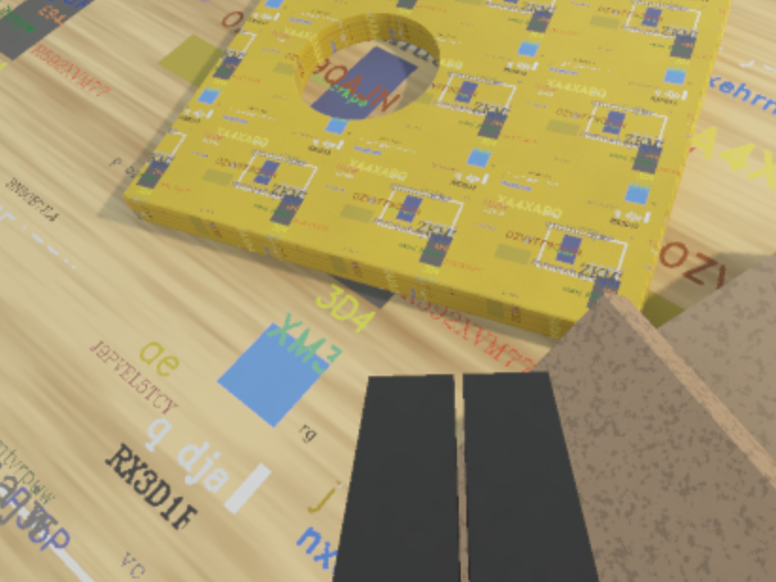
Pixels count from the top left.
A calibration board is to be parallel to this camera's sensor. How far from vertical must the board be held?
58 degrees.
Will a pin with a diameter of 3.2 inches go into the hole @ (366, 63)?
No.
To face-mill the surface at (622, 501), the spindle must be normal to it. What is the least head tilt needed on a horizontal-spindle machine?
53 degrees.
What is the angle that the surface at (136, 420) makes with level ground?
0 degrees.
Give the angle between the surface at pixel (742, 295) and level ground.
0 degrees.
